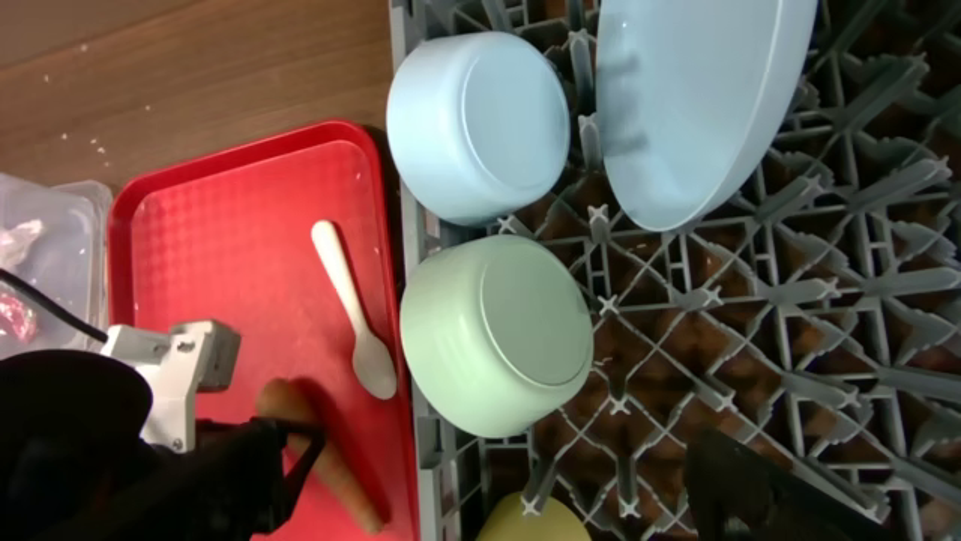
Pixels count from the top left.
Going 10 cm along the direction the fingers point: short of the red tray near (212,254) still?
Yes.
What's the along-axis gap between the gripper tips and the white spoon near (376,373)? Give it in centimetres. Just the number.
24.2
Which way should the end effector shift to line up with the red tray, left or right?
left
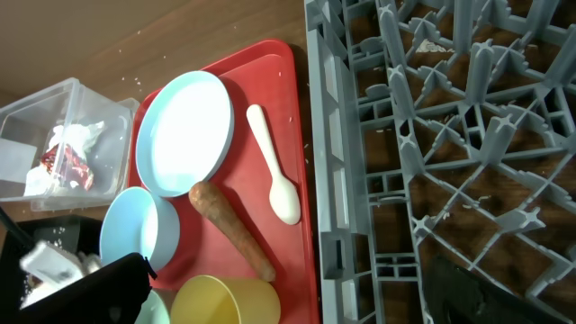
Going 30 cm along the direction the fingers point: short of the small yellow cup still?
No.
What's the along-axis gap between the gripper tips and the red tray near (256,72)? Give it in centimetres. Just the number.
32.7
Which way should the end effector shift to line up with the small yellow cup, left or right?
left
